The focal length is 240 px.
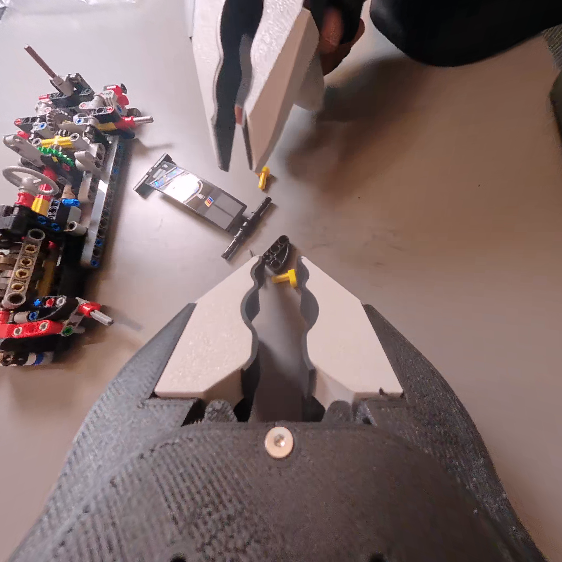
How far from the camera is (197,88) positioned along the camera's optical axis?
0.22 metres

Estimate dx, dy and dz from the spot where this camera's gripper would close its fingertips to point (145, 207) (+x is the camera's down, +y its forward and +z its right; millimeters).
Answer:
(-44, 34, -107)

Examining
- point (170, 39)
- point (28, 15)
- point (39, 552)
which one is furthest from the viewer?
point (28, 15)

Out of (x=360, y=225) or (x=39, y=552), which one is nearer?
(x=39, y=552)

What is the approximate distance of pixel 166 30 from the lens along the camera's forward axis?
250 millimetres

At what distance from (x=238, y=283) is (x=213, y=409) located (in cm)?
5.8

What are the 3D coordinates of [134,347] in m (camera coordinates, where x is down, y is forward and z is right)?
(0.044, 0.155, -0.096)

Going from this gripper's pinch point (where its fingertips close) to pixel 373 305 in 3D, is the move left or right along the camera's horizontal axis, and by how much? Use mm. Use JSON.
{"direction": "right", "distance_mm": 57}

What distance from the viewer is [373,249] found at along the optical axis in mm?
156

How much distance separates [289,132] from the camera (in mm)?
192

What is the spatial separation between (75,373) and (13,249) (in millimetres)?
86

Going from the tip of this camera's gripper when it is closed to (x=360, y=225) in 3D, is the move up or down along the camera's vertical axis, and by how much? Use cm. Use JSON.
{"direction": "up", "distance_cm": 2.4}

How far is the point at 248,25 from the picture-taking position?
0.13m

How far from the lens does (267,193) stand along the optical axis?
0.584 ft

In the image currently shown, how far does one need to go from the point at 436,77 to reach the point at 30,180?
0.30m

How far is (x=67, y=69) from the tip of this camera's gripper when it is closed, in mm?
322

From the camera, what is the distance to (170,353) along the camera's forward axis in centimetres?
7.4

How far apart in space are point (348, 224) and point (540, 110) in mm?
165

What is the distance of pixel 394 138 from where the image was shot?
7.06 inches

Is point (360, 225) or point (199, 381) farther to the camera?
point (360, 225)

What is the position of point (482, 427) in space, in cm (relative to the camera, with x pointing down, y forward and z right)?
(7.6, 12.2, 10.4)

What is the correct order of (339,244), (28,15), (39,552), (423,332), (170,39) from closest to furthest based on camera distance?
(39,552), (423,332), (339,244), (170,39), (28,15)

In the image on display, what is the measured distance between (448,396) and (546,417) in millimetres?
113

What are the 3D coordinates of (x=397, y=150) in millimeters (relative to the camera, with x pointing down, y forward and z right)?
(-98, 176, 87)

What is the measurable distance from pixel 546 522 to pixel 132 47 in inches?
18.61

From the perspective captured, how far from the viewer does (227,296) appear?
9.9 cm

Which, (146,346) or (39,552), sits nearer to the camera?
(39,552)
